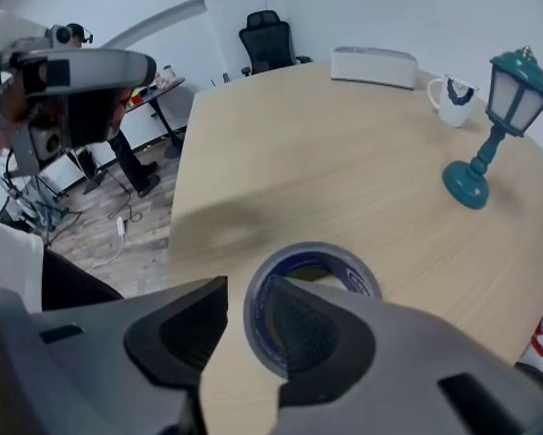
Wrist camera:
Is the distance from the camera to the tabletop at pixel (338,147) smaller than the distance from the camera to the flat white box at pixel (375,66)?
Yes.

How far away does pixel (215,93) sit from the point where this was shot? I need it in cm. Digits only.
52.5

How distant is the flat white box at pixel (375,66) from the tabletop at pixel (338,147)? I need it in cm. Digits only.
37.8

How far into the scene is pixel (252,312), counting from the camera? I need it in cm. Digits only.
12.3

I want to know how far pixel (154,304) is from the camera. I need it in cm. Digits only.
6.1

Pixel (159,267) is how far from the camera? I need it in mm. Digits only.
991

